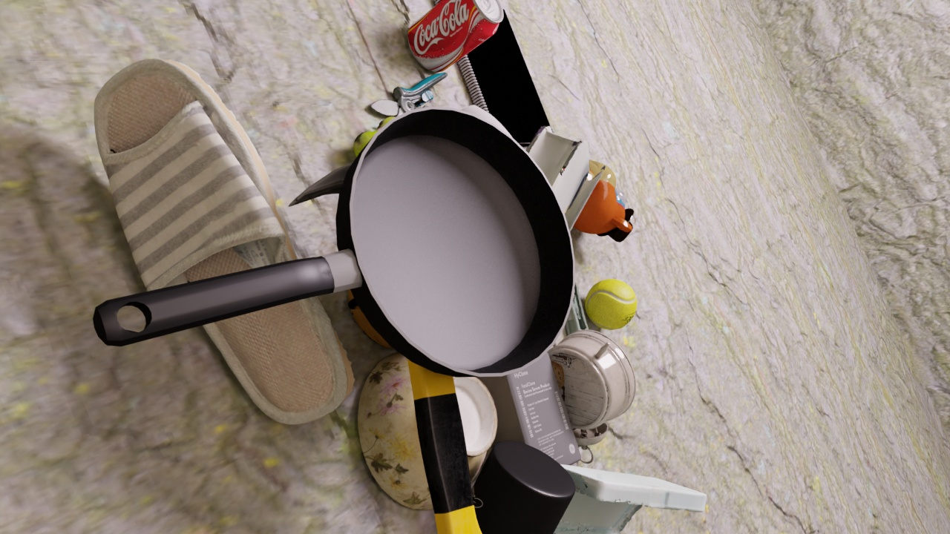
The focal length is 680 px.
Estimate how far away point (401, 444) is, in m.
0.567
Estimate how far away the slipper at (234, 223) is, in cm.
46.8
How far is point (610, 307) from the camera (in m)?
0.842
